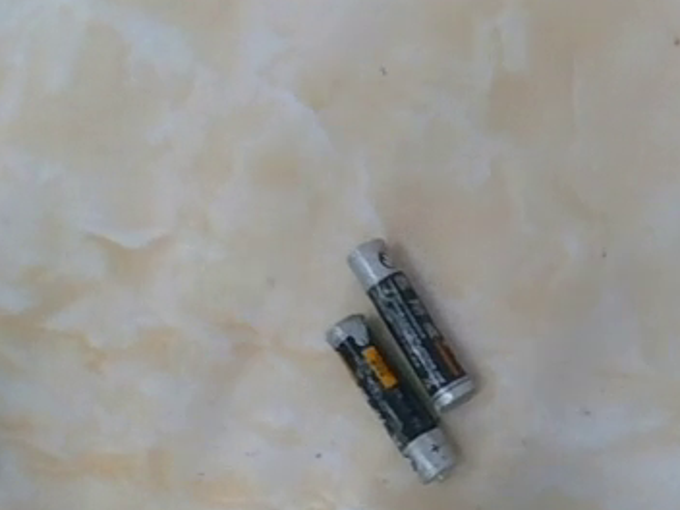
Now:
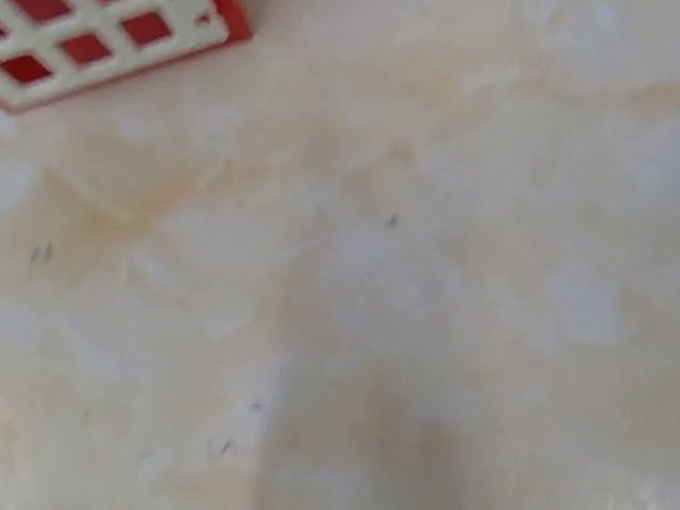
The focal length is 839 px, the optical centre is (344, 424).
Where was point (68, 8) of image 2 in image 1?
out of view
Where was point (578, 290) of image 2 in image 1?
out of view
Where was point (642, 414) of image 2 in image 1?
out of view
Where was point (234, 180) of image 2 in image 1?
out of view
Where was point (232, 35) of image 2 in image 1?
out of view
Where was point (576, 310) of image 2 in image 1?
out of view
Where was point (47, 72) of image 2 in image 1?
out of view
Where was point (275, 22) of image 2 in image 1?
out of view
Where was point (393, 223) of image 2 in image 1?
out of view
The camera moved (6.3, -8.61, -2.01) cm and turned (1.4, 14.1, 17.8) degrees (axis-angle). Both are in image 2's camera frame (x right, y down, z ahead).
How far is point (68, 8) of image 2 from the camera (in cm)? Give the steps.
Match in image 1: out of view, so can't triangulate
Depth: about 16.4 cm
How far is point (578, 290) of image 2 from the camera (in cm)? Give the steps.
Match in image 1: out of view, so can't triangulate
Depth: about 19.6 cm
